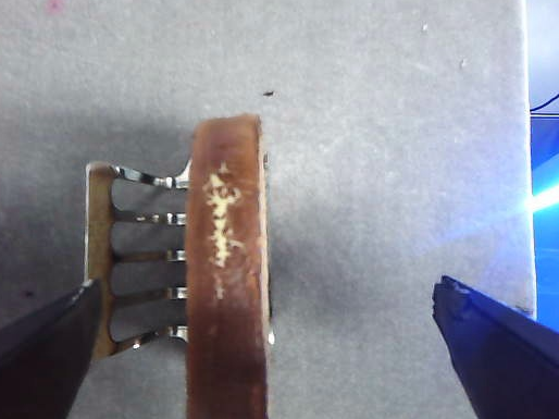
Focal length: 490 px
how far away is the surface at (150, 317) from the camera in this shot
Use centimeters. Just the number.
25.8

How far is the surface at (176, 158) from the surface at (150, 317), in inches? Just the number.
3.3

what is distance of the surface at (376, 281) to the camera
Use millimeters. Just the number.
247

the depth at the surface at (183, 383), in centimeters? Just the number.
25.4

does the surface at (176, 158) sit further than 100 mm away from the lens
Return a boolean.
True

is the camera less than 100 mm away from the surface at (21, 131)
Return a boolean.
False

